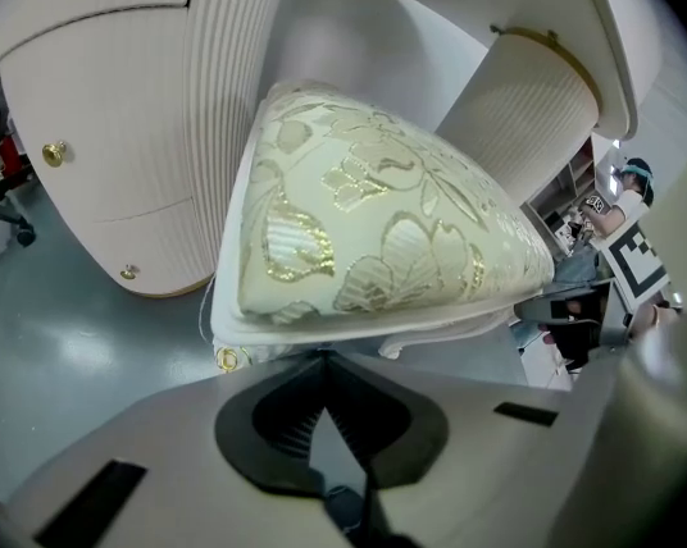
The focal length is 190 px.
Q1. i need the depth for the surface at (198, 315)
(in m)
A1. approximately 0.343 m

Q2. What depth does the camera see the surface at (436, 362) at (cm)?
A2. approximately 54.1 cm

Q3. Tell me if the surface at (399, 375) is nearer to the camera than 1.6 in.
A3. nope

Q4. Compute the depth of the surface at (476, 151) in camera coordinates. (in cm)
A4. approximately 30.0 cm

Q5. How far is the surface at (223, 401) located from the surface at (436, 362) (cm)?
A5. approximately 62.3 cm

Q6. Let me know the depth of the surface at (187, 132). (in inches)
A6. approximately 4.9 in

